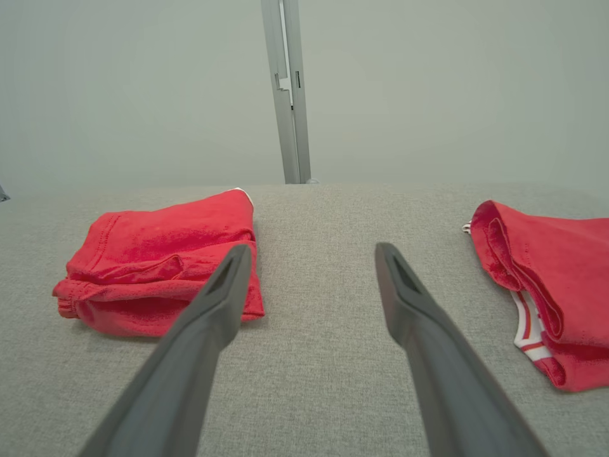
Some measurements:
What's the camera's distance to the point at <542, 222>? In mm, please.

279 millimetres

Which has the larger distance to the camera, the point at <432, 240> or the point at <373, 103>?

The point at <373, 103>

Work out how far the point at <23, 271> is from the camera's viewpoint. In mm, please.

344 millimetres

Under 490 millimetres from the camera, the point at <524, 247>? True or false?

True

How far apart, point to point, are the point at <432, 240> and the point at <23, 271>? In mm, please.

457 millimetres

Please tell me the depth of the point at <573, 206> as seen from the camera. In mm, please.

394 millimetres

Could you estimate how far the point at <499, 357> is from the camera? In mm, please.

216 millimetres

